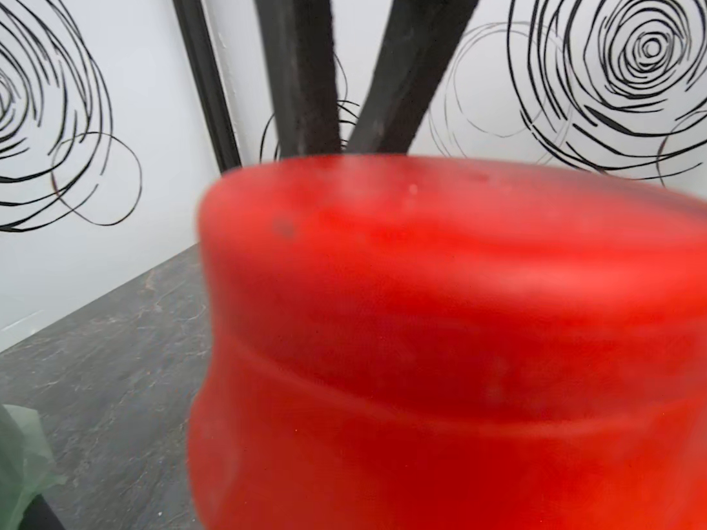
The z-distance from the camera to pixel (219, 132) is 84.2 centimeters.
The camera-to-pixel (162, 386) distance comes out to 46.4 centimeters.
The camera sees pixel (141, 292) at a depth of 65.1 centimeters.
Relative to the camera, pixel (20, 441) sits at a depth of 16.8 centimeters.
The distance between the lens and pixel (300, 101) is 7.8 centimeters.
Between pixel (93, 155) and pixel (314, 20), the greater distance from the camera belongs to pixel (93, 155).
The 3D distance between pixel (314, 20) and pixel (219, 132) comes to 81.3 centimeters.
